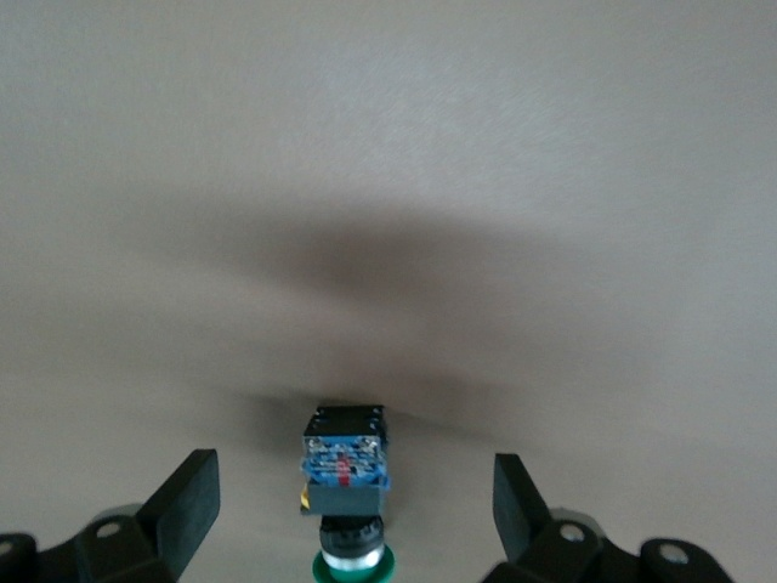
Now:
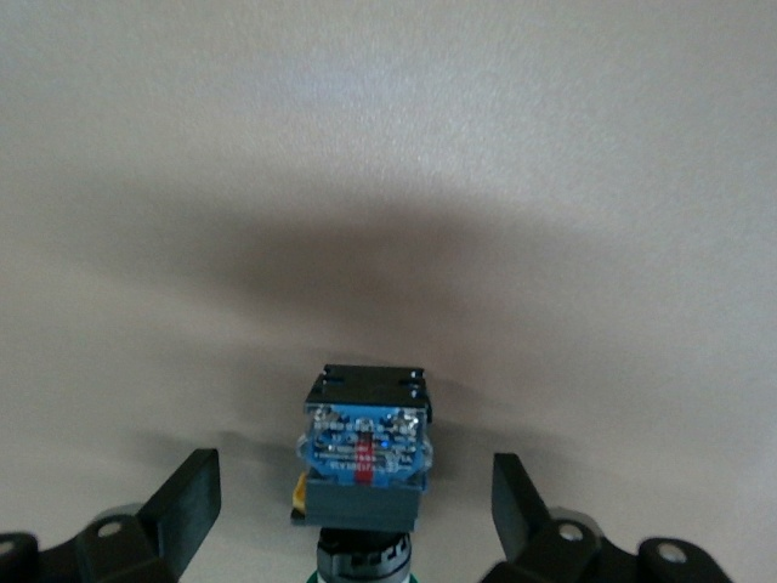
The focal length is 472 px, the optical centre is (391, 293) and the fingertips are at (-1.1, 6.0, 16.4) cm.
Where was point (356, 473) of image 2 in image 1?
[339, 479]
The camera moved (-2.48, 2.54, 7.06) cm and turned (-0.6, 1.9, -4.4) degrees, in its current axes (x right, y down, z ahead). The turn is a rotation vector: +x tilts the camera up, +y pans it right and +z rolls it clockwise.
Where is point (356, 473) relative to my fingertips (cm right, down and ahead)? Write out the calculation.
Match in image 1: (339, 479)
Lens distortion: small
Without the rotation = (339, 479) rotated by (0.6, -1.9, 4.4) degrees = (309, 469)
Parallax in x = 309 - 356 = -47 px
Pixels from centre = 309 - 391 = -82 px
Depth = (focal length × move right - pixels from centre × move ahead) / parallax = (472 × (-2.48) - (-82) × 7.06) / (-47) = (-1170.56 - (-578.92)) / (-47) = -591.64 / (-47) = 12.6 cm
Right of the camera = (x - centre x) × depth / focal length = (356 - 391) × 12.6 / 472 = -0.9 cm
Down from the camera = (y - centre y) × depth / focal length = (473 - 293) × 12.6 / 472 = 4.8 cm
Offset = (right, down, depth) - fingertips = (-0.9, 4.8, 12.6) - (-1.1, 6.0, 16.4) = (0.2, -1.2, -3.8) cm
Would the fingertips close on that exact spot? maybe
